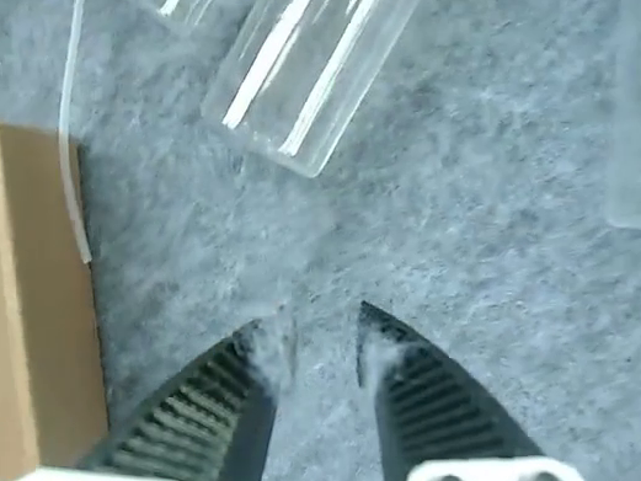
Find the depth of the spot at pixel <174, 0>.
approximately 7.6 in
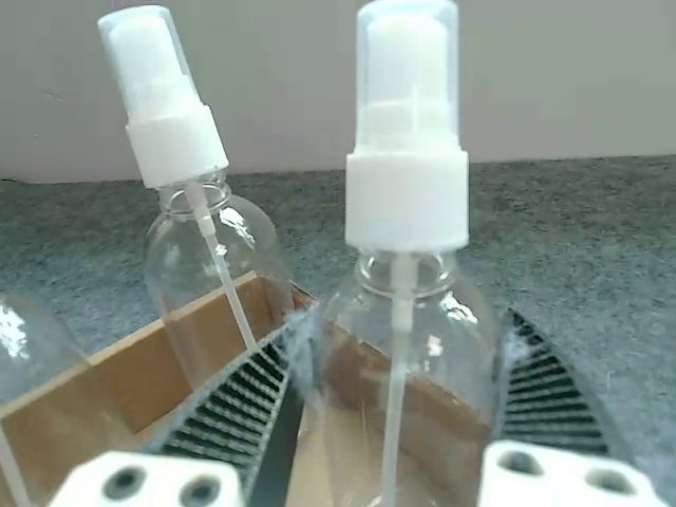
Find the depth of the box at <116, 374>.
approximately 7.0 in
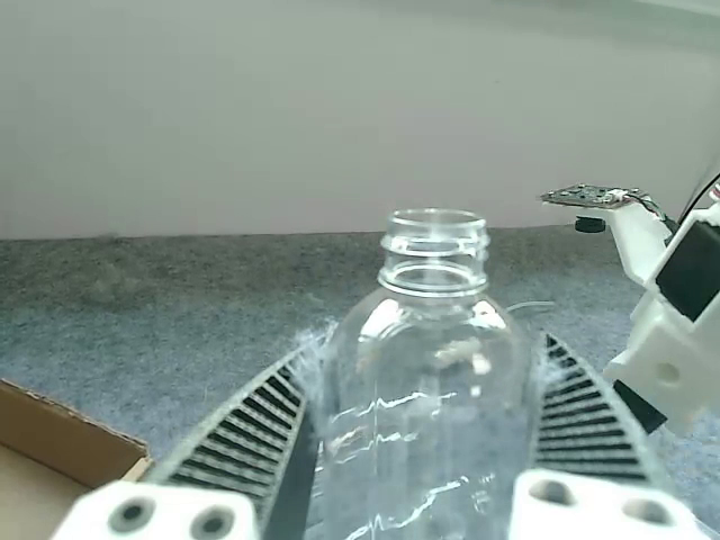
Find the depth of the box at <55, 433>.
approximately 8.9 in
